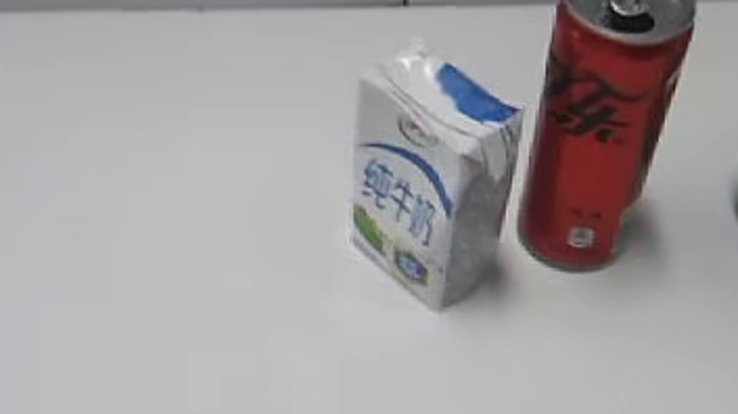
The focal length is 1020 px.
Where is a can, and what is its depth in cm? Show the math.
Position in the image: (626, 15)
Opposite edges: (542, 103), (661, 127)
Size in the image = sqrt((661 - 542)^2 + (127 - 103)^2) = 121 px
Real size ≈ 5.1 cm
Distance from the camera = focal length * real size / size in the image = 1020 * 5.1 / 121 = 43.0 cm
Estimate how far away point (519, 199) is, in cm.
50.4
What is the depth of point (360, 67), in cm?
58.7
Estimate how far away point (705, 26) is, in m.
0.646
